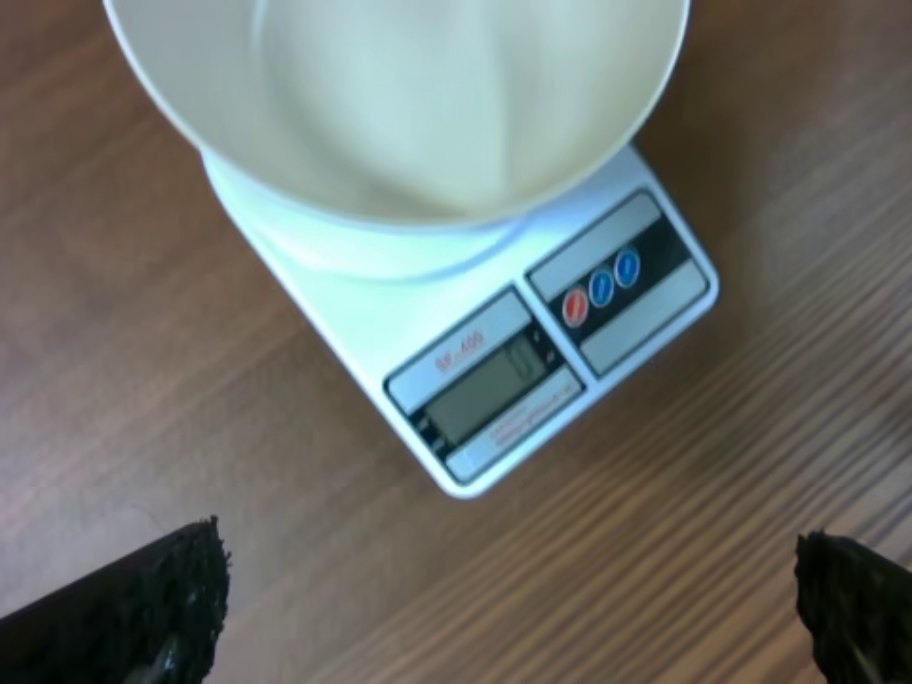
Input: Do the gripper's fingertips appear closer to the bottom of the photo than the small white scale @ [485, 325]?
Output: Yes.
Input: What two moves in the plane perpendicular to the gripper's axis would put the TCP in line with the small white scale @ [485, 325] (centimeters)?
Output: 1.6 centimeters to the left and 3.2 centimeters down.
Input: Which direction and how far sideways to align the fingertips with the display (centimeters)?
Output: 0.7 centimeters to the left.
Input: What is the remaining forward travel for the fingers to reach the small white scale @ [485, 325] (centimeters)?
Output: About 15.9 centimeters.
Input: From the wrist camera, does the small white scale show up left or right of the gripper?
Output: Left.
